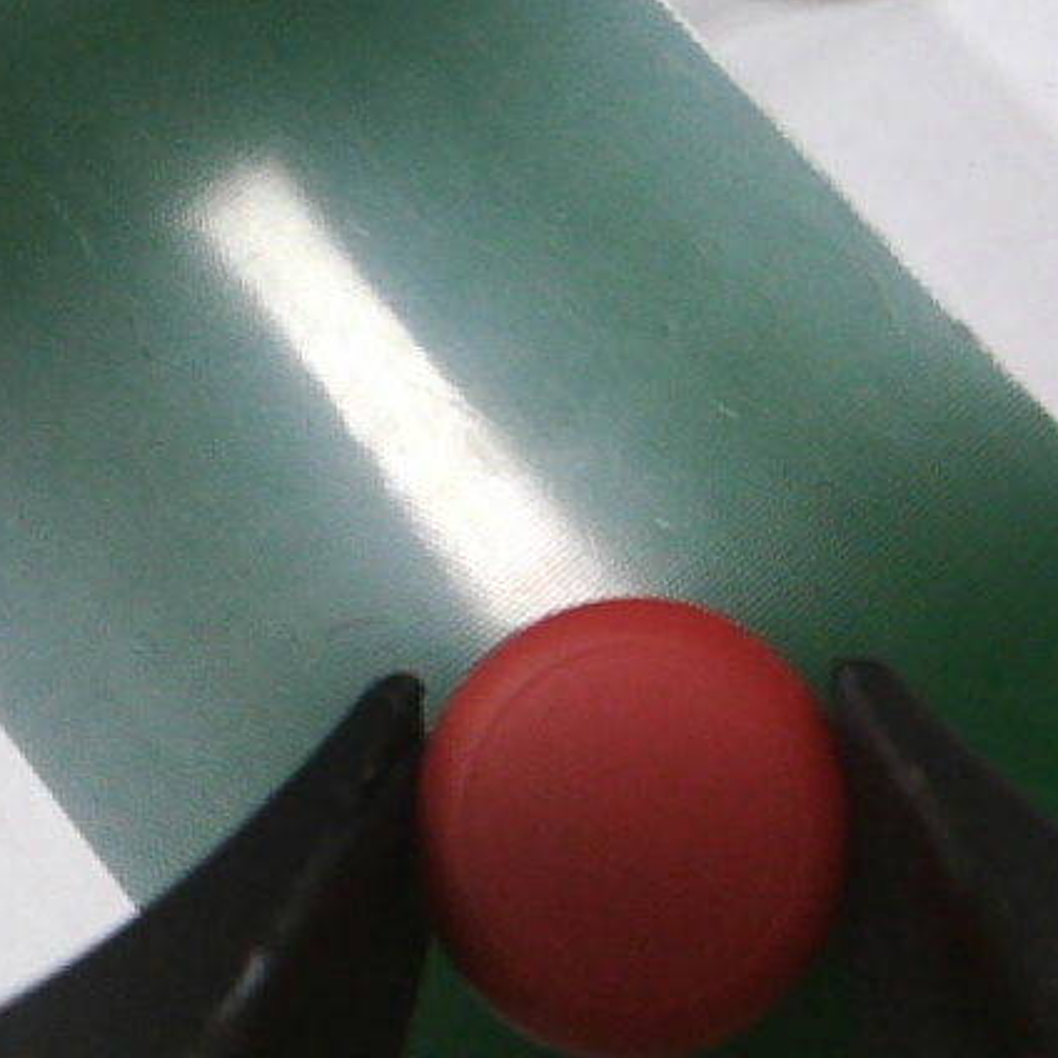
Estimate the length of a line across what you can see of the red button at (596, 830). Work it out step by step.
Actual size ≈ 3.4 cm
Opposite edges: (425, 843), (843, 813)
Apparent size = sqrt((843 - 425)^2 + (843 - 813)^2) = 419 px
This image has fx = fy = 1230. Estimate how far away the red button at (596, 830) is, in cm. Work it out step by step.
Depth = focal length * actual size / apparent size = 1230 * 3.4 / 419 = 10.0 cm
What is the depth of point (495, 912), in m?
0.098
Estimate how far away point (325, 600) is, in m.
0.181
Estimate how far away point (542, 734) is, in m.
0.102
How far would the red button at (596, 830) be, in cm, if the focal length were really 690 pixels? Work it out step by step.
Depth = focal length * actual size / apparent size = 690 * 3.4 / 419 = 5.6 cm
